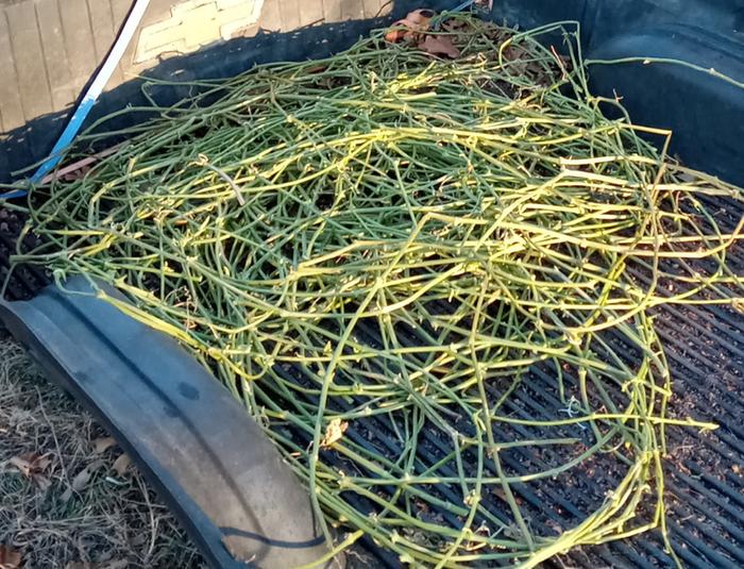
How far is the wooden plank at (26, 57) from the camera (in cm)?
221.7
